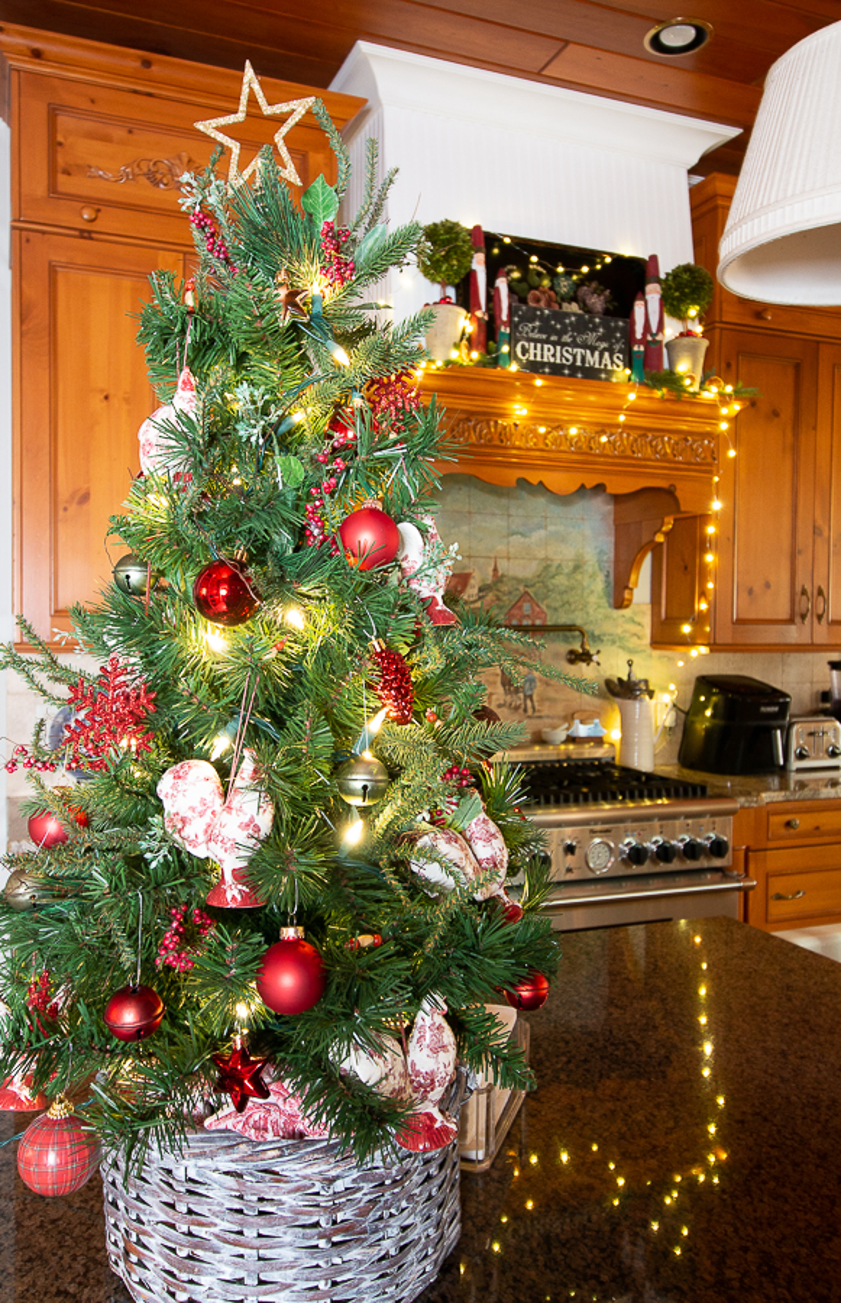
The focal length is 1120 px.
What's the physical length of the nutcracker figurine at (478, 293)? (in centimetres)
Around 33.9 cm long.
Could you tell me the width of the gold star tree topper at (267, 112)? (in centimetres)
Probably around 13.0 cm.
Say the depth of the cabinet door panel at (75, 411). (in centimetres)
I'd estimate 247.1 cm.
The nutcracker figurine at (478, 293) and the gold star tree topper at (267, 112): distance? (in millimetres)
Somewhere around 1811 mm.
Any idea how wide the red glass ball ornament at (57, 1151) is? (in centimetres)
About 7.9 cm, judging by the image.
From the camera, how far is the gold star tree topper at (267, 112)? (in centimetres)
Around 124.5 cm.
